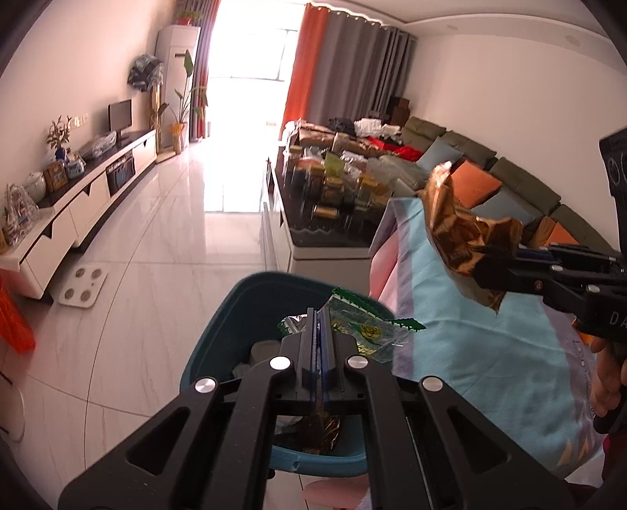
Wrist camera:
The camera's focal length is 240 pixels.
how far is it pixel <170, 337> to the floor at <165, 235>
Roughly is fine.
About 30 inches apart.
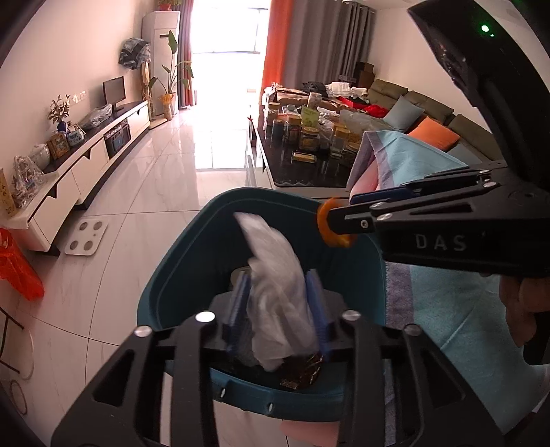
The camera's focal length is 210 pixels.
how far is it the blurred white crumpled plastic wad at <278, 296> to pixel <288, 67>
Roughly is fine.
About 144 inches apart.
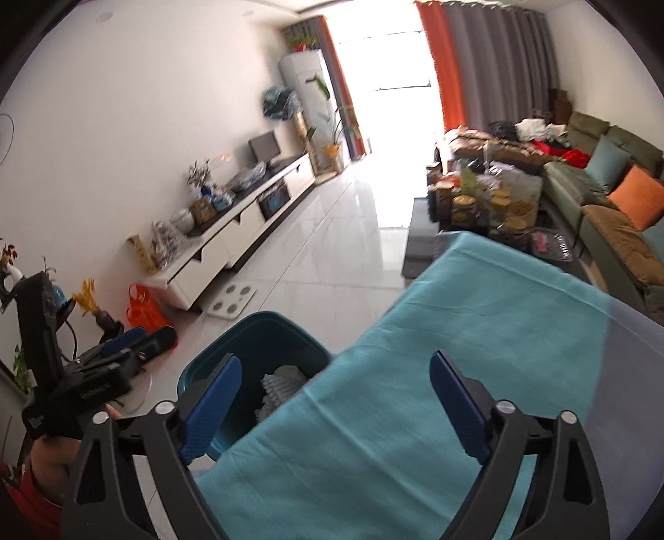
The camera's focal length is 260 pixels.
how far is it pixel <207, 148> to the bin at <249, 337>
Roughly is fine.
About 83 inches apart.
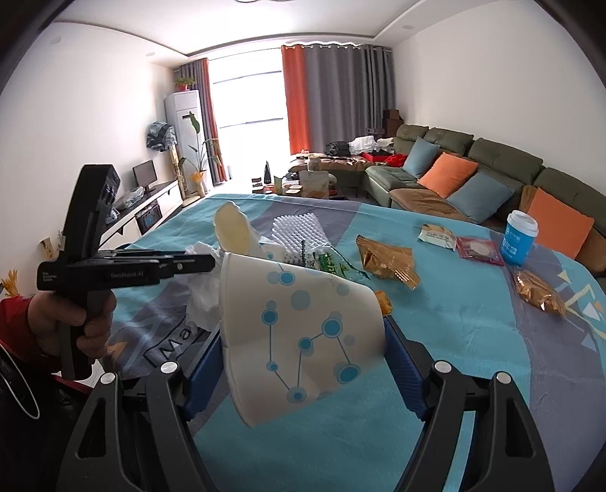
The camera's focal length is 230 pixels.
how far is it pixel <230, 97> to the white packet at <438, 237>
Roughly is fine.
About 164 inches apart.
